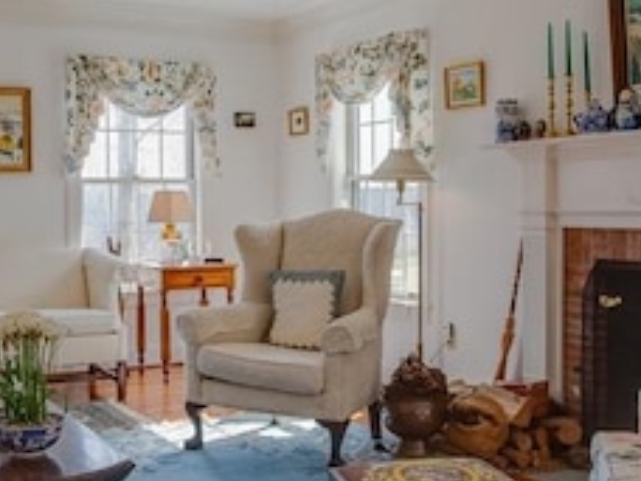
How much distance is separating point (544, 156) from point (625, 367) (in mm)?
1030

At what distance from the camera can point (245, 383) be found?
4.15 meters

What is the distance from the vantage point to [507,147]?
15.4ft

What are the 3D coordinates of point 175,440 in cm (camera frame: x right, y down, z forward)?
(-68, 92, 436)

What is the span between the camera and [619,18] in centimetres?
425

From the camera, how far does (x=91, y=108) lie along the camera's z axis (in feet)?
20.0

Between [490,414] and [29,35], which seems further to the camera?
[29,35]

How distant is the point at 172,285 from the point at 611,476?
410 cm

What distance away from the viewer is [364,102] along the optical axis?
19.8 feet

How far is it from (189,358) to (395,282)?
6.13 ft

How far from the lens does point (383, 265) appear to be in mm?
4396

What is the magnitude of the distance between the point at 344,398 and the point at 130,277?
2.41 metres

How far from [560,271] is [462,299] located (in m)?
0.76

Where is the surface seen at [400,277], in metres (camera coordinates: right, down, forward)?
(0.47, 0.22, 5.81)

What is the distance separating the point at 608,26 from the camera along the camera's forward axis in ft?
14.3

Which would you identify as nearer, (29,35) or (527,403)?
(527,403)

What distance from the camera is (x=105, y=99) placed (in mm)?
6211

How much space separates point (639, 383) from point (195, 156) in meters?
3.49

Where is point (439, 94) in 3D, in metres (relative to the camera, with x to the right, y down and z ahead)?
(0.64, -0.81, 5.32)

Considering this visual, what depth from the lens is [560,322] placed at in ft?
15.1
